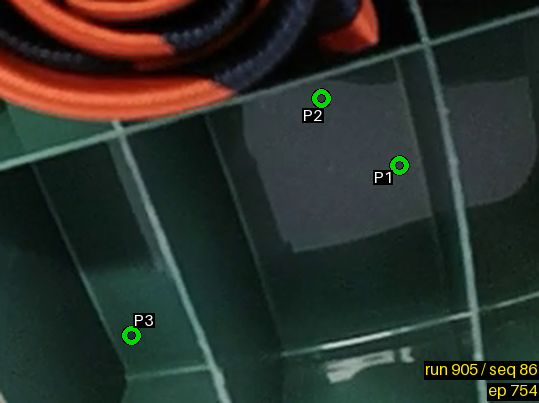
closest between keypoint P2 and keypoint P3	Keypoint P2.
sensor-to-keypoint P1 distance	19 centimeters.
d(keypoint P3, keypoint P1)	11 centimeters.
